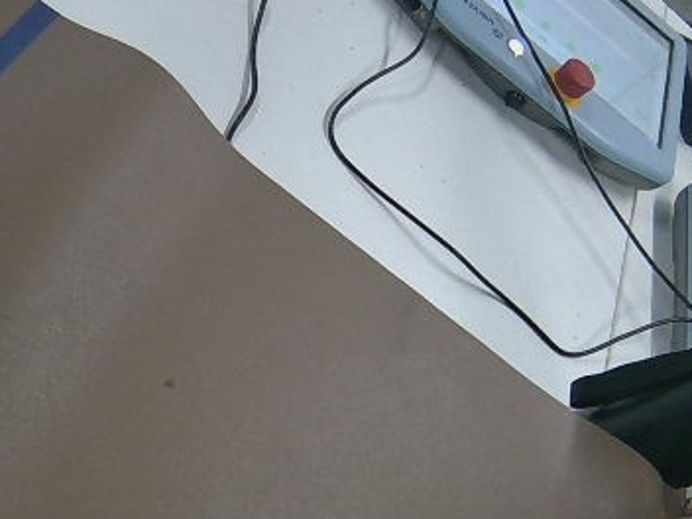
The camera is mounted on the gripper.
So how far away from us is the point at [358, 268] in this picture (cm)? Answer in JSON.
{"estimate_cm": 40.2}
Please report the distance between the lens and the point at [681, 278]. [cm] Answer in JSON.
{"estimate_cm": 73.4}
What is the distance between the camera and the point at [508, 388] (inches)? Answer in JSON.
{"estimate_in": 16.6}
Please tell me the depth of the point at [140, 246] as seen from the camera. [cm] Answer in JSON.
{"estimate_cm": 34.0}
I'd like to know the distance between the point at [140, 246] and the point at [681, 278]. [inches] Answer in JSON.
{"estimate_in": 20.3}
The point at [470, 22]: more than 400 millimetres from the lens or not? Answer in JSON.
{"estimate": true}
